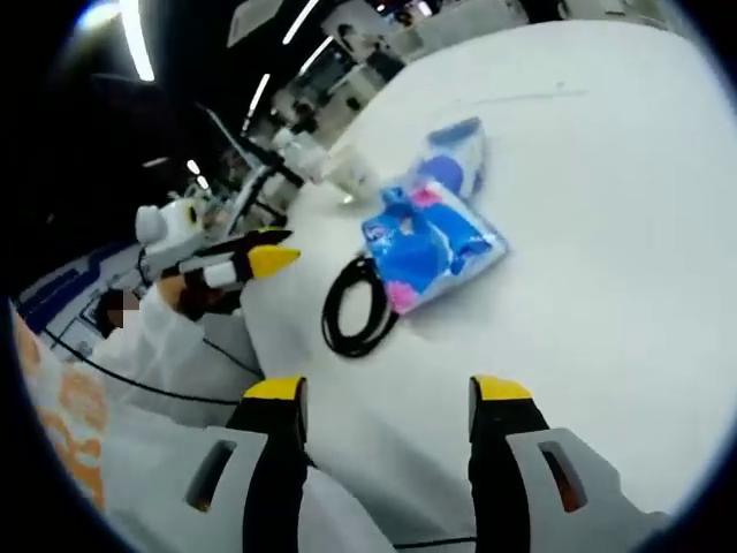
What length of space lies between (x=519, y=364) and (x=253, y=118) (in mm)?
5185

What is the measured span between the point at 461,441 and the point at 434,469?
0.032 meters

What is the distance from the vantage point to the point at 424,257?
0.203 m

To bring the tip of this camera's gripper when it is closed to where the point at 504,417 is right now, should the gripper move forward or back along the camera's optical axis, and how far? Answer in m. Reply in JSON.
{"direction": "back", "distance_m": 0.065}

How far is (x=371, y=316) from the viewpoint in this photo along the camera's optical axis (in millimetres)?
244

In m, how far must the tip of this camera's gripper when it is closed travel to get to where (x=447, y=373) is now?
0.065

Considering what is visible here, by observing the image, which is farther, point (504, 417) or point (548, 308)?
point (548, 308)

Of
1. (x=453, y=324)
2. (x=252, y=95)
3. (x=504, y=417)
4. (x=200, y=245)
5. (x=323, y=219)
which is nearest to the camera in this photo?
(x=504, y=417)

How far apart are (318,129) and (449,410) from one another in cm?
488.5

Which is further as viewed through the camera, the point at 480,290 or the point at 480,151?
the point at 480,151

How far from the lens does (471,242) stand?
18.7 cm

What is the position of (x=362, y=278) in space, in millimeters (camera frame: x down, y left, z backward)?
(10, 24, -289)

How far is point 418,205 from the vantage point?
22.5 cm

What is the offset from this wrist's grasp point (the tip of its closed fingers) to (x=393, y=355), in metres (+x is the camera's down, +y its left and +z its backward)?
(0.023, 0.001, -0.087)

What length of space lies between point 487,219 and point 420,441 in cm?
20.4

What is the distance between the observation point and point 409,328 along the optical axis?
0.218 metres

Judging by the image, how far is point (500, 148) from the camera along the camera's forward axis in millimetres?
240

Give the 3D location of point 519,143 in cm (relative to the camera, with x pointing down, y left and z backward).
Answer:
(-14.6, -15.9, -22.2)

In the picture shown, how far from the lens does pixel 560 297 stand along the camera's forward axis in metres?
0.139

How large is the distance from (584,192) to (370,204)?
29.5cm

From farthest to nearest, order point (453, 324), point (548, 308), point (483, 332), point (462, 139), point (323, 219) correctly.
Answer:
point (323, 219)
point (462, 139)
point (453, 324)
point (483, 332)
point (548, 308)

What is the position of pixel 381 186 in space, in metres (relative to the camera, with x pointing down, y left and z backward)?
(-0.134, 0.001, -0.376)

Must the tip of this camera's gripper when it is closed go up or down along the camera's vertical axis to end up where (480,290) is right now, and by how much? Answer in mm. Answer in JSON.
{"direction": "up", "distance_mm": 38}

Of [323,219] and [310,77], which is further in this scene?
[310,77]

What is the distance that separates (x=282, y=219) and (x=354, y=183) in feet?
1.264

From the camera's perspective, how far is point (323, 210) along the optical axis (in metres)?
0.497

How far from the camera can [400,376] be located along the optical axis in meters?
0.200
